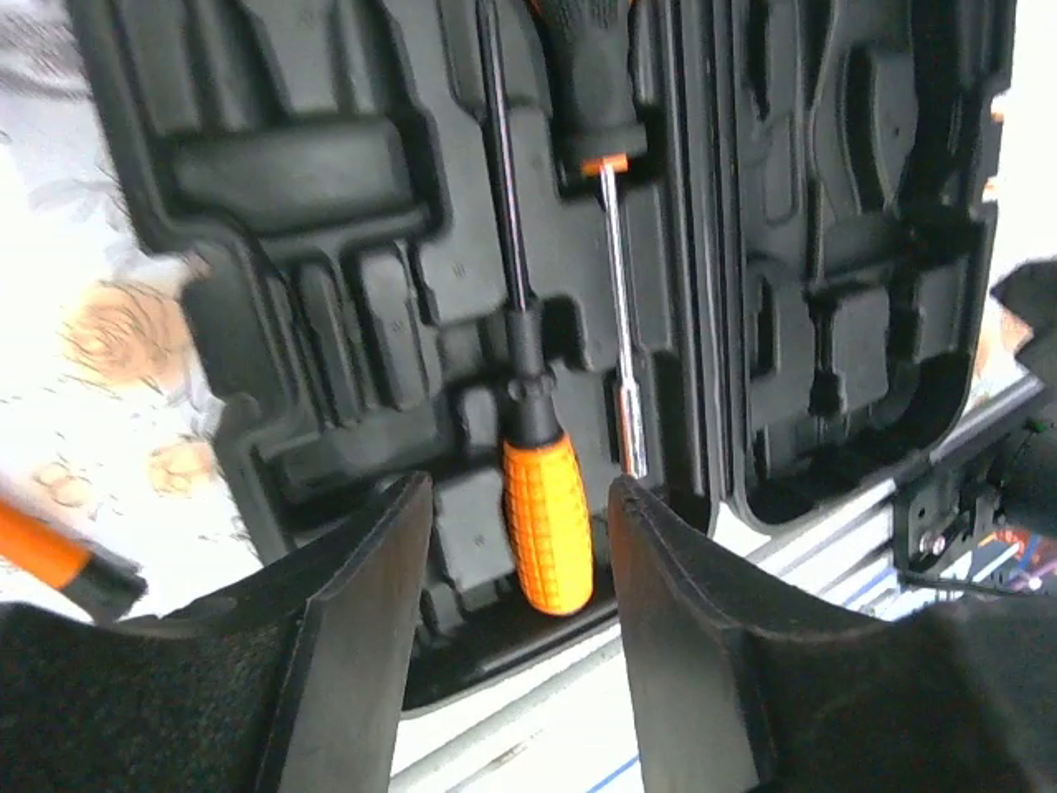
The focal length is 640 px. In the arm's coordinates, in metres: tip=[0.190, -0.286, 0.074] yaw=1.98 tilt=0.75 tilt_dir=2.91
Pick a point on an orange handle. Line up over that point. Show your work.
Orange handle: pixel (545, 521)
Spot straight below the gripper: (441, 428)
Offset right in the picture ≈ 0.027 m
Offset up in the picture ≈ -0.030 m
Picture right, in the arm's axes = (cos(yaw), sin(yaw)) = (cos(1.98), sin(1.98)) = (-0.398, 0.917)
Picture up, in the arm's axes = (-sin(yaw), cos(yaw)) = (-0.917, -0.398)
Move = offset right · picture right + offset up · picture up = 0.027 · (-0.398, 0.917) + (-0.030) · (-0.917, -0.398) = (0.017, 0.037) m
Goal = tip + move = (0.190, -0.286) + (0.017, 0.037) = (0.207, -0.249) m
Distance to move = √(0.017² + 0.037²) = 0.041 m
Lined up before moving (within 0.02 m)? 0.041 ≥ 0.02, so no
